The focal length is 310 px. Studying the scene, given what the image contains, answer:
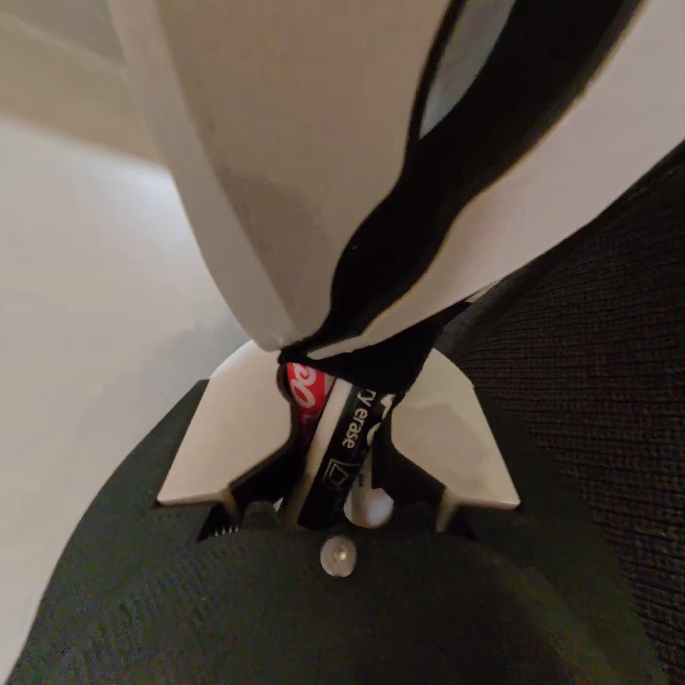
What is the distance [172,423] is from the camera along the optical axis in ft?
0.26

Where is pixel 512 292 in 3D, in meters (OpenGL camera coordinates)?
(0.117, 0.034, -0.211)

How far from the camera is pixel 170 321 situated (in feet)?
0.55

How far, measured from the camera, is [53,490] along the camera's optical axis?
125 millimetres

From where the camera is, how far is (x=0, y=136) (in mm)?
157

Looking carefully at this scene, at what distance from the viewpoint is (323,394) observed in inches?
3.45

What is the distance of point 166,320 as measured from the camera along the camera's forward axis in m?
0.17

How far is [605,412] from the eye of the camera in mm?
148

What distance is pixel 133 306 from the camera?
161 mm

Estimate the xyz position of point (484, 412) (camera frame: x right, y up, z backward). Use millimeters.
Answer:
(38, -19, -82)

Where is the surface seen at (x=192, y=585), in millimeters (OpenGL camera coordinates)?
(-23, -37, -46)

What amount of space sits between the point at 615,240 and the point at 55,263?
287 millimetres

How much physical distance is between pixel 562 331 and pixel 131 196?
0.26 m

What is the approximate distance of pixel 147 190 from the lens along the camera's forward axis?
18.5cm

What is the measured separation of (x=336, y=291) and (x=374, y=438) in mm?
47

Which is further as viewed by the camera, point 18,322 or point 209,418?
point 18,322

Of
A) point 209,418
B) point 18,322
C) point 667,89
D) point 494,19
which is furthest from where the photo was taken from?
point 18,322

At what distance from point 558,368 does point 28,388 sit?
0.26 meters

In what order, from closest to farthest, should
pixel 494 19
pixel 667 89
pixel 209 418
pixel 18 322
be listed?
pixel 667 89
pixel 494 19
pixel 209 418
pixel 18 322

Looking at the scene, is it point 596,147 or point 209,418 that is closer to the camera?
point 596,147

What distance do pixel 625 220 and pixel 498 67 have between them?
0.19m

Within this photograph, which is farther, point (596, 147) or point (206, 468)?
point (206, 468)

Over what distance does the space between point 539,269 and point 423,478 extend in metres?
0.19
